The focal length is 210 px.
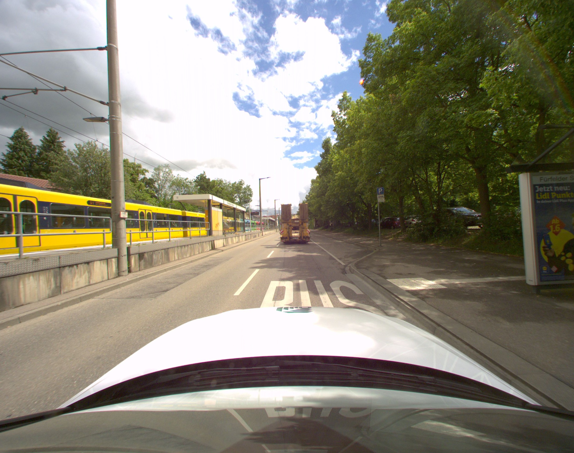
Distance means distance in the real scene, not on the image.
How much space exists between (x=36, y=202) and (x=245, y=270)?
31.2 feet

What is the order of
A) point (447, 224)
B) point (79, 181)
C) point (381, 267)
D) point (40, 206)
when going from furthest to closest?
point (79, 181) > point (447, 224) > point (40, 206) > point (381, 267)

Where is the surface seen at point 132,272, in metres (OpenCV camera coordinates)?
(-5.09, 1.51, 6.90)

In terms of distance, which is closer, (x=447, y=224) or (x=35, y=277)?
(x=35, y=277)

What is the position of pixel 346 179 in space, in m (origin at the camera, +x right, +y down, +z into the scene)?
(4.46, -3.61, 17.24)

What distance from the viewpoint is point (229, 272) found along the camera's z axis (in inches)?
292

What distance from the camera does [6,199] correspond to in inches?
322

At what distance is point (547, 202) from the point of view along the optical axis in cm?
389

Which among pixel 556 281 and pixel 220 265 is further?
pixel 220 265

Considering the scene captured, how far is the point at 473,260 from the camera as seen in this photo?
7138 mm

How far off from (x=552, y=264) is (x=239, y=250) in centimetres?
1372

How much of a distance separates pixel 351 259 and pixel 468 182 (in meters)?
11.7

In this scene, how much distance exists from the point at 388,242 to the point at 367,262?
8728 mm

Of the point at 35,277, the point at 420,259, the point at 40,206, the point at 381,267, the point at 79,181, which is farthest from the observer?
the point at 79,181

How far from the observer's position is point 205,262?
9744 millimetres

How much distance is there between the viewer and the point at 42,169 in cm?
3054

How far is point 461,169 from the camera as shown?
49.0 ft

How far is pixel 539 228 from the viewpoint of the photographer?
3881 mm

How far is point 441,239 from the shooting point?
1264 centimetres

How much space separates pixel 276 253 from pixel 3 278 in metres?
9.67

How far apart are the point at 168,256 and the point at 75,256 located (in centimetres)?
386

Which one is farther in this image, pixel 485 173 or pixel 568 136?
pixel 485 173

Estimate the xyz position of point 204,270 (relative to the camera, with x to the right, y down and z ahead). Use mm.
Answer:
(-3193, 1652, 7949)
